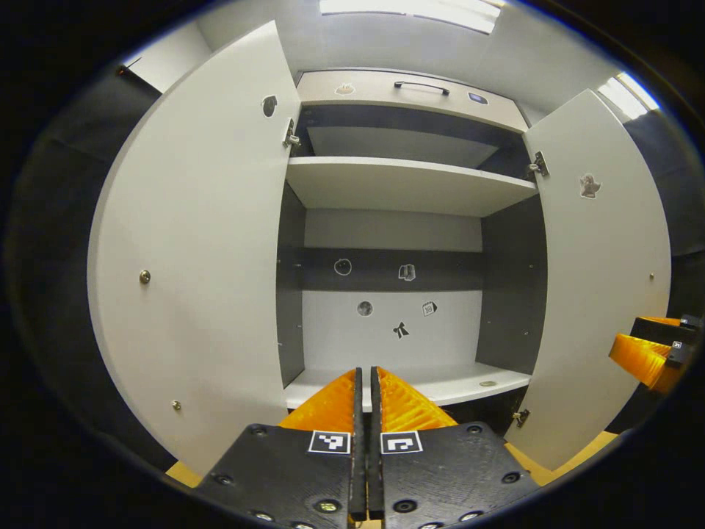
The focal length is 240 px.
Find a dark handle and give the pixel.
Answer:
(421,86)

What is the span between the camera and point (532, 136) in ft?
0.901

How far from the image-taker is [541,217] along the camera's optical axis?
32.4cm

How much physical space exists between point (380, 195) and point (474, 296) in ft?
1.286

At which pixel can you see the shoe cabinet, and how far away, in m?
(404, 188), 0.403 m

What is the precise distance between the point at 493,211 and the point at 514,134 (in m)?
0.232

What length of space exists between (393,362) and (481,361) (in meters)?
0.253

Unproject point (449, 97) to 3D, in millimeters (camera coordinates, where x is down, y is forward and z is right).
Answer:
(-336, 285, 159)

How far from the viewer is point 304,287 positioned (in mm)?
582

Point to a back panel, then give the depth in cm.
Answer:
[393, 308], 57.9 cm

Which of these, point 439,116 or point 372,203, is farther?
point 372,203

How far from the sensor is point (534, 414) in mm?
246

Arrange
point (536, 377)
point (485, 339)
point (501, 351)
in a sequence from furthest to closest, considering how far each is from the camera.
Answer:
point (485, 339) → point (501, 351) → point (536, 377)

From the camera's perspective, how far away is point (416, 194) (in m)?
0.434

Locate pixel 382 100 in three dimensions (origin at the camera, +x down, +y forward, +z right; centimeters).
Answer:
(-29.6, 28.4, 4.0)

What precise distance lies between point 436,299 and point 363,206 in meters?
0.325

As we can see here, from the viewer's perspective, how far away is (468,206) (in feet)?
1.556

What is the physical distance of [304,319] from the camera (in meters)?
0.583

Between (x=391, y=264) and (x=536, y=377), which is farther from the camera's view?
(x=391, y=264)

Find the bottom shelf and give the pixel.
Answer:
(456, 381)

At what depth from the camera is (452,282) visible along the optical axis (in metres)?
0.572
